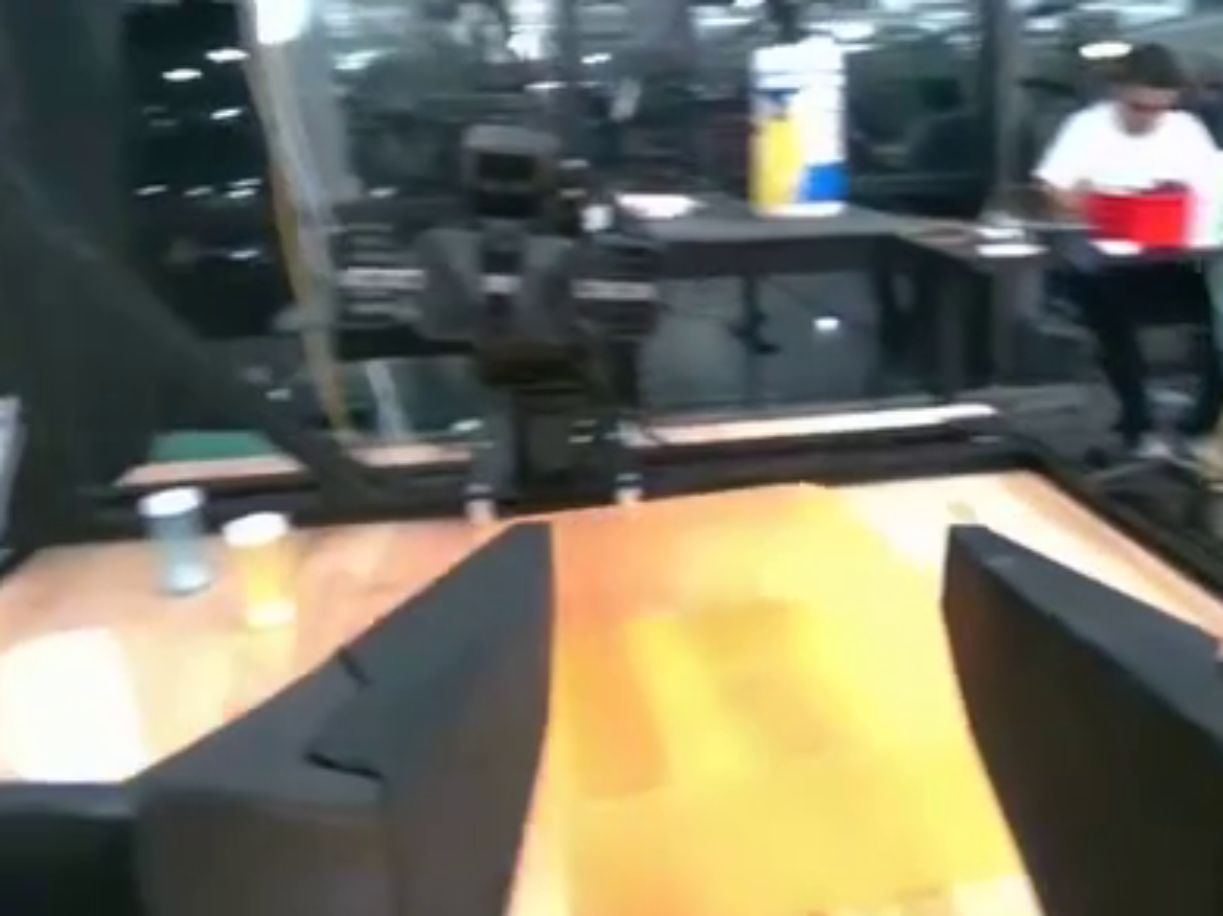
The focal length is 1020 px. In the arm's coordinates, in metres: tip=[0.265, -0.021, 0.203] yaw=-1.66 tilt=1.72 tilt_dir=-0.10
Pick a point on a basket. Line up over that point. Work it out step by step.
Basket: pixel (744, 641)
Spot straight below the gripper: below the image
Error right in the image ≈ 0.020 m
Error up in the image ≈ 0.395 m
Image right, in the arm's axes = (cos(yaw), sin(yaw)) = (cos(-1.66), sin(-1.66)) = (-0.089, -0.996)
Image up, in the arm's axes = (-sin(yaw), cos(yaw)) = (0.996, -0.089)
Move = error right × image right + error up × image up = 0.020 × (-0.089, -0.996) + 0.395 × (0.996, -0.089) = (0.392, -0.055) m
Goal = tip + move = (0.265, -0.021) + (0.392, -0.055) = (0.657, -0.076) m
Distance to move = √(0.392² + (-0.055)²) = 0.396 m
Lined up before the move (within 0.02 m)? 0.396 ≥ 0.02, so no
